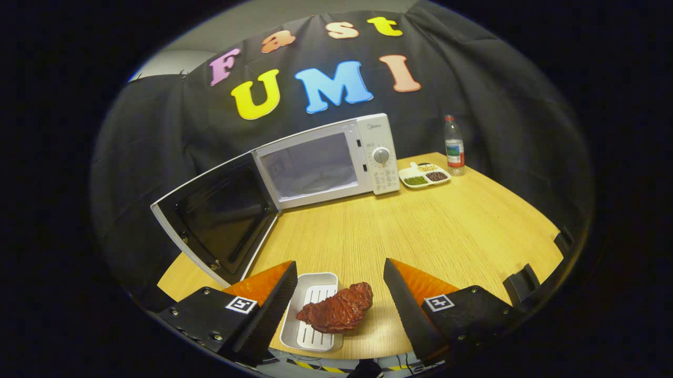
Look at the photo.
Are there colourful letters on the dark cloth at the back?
Yes, there are colourful letters on the dark cloth.
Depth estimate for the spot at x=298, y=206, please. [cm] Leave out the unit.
55.4
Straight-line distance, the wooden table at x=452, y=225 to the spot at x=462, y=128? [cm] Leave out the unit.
73.4
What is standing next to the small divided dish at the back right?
A clear plastic bottle with a red cap is standing next to the divided dish.
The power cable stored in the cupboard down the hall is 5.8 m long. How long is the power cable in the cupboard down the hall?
The power cable is 5.8 m long.
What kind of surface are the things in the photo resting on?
They are resting on a light wooden table.
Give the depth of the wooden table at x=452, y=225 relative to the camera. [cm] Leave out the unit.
28.6
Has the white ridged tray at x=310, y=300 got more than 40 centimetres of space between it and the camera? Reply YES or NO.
NO
